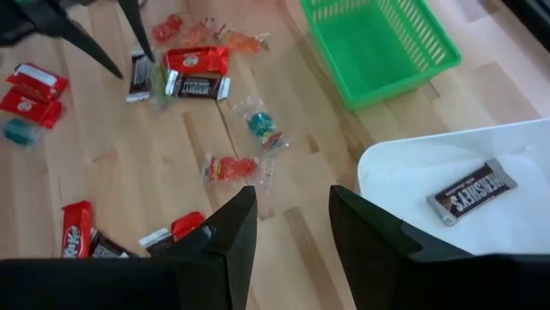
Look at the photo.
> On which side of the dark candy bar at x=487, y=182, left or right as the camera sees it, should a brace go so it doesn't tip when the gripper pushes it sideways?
right
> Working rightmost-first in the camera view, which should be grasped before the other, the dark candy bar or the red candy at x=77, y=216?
the dark candy bar
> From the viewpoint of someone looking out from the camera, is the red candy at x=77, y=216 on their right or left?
left
